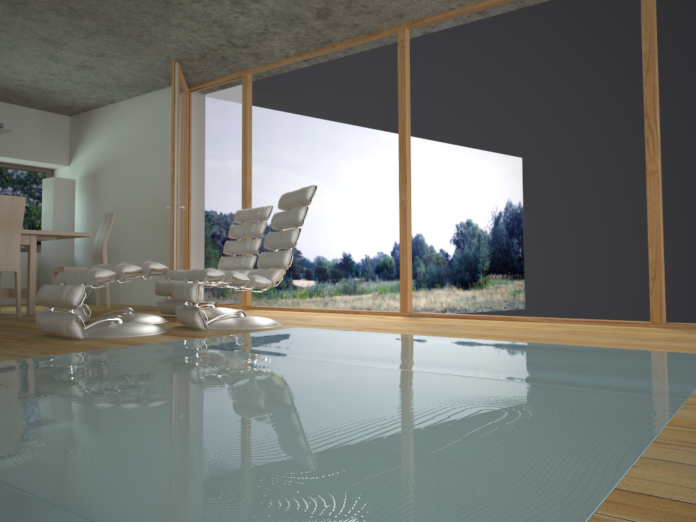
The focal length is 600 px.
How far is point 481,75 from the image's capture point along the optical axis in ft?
15.3

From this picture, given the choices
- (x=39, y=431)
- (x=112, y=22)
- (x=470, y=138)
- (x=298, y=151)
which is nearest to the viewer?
(x=39, y=431)

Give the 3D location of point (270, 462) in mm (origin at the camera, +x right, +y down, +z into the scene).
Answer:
(-148, 418, 1146)

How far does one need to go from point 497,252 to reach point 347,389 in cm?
292

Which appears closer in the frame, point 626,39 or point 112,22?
point 626,39

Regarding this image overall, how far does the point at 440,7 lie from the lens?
15.6ft

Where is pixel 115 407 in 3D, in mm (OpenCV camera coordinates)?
(-629, 445, 1628)

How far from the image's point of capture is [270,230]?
19.5 feet

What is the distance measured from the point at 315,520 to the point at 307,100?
5147mm

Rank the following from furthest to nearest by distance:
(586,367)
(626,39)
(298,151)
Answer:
(298,151), (626,39), (586,367)

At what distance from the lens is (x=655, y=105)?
12.8ft

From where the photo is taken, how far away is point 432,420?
4.81 feet

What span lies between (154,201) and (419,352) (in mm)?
4898

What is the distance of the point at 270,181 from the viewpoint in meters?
5.95

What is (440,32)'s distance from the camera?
16.0 feet

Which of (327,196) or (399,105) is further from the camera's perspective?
(327,196)

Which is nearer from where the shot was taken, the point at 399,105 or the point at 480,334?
the point at 480,334

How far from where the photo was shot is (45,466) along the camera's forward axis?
1129 mm

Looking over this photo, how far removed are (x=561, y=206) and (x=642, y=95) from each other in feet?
2.91

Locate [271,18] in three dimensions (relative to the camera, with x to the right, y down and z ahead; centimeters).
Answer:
(-63, -184, 493)

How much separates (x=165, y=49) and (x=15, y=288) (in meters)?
2.50

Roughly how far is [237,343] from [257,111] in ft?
11.6

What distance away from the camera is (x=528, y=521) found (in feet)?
2.85
